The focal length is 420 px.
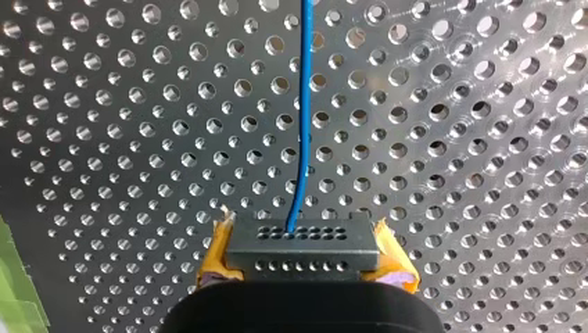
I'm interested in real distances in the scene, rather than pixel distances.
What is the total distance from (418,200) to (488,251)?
0.057m

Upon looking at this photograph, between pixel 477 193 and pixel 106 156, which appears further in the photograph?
pixel 106 156

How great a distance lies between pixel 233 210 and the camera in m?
0.259

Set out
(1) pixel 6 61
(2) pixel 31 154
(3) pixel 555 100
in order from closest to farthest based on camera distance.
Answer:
1. (3) pixel 555 100
2. (1) pixel 6 61
3. (2) pixel 31 154

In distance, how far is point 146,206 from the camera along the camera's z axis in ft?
0.873

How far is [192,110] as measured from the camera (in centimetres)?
23.2

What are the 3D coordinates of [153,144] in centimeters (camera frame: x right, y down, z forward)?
(-8.3, -1.9, 24.5)

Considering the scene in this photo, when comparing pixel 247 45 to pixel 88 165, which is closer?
pixel 247 45

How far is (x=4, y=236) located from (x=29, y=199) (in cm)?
4.5

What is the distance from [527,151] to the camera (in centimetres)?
21.8

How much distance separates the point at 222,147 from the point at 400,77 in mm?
104

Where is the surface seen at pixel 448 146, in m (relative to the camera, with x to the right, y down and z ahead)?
(0.081, -0.017, 0.222)

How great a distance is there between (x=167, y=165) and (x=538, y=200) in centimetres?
21.2

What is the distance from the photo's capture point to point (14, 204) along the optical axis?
0.280m

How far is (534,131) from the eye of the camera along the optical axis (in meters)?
0.213

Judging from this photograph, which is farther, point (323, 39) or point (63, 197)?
point (63, 197)

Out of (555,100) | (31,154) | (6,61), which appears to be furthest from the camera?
(31,154)

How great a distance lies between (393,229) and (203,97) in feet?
0.439

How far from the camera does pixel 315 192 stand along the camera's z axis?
0.804 feet

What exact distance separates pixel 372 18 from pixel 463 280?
16.8 cm

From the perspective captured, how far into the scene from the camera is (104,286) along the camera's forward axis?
30.5 cm

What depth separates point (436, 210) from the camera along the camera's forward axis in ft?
0.799

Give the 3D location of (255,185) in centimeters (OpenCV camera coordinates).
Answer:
(-2.4, 0.4, 25.1)
